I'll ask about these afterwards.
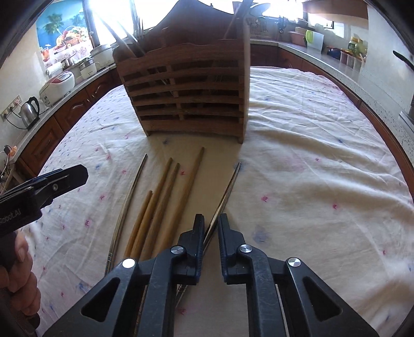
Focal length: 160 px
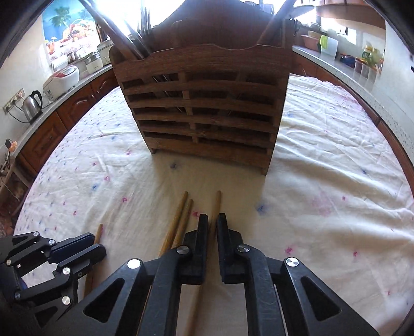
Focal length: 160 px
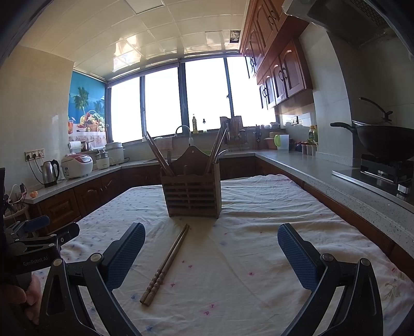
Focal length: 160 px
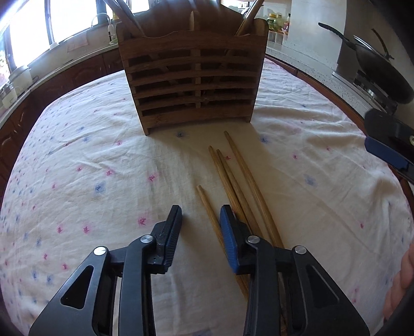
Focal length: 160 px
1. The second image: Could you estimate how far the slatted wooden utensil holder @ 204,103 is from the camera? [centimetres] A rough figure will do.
11
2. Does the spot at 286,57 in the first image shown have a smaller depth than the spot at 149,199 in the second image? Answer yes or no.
no
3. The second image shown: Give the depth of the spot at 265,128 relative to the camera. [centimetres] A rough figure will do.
11
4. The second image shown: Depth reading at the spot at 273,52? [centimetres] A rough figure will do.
7
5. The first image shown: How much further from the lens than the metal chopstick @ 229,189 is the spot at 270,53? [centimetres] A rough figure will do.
68
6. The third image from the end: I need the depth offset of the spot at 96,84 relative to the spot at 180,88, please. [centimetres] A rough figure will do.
73
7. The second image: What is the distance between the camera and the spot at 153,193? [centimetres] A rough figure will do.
15
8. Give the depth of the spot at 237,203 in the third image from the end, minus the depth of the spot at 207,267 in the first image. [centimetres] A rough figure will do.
3
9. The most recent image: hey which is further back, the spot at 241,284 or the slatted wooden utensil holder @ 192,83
slatted wooden utensil holder @ 192,83
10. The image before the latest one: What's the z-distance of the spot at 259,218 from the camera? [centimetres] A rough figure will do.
37
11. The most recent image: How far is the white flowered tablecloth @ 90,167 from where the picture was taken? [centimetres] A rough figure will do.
15
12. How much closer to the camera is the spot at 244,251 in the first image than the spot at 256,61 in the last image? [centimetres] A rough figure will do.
6
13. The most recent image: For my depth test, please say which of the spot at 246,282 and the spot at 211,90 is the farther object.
spot at 211,90
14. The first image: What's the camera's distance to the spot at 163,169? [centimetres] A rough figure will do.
17
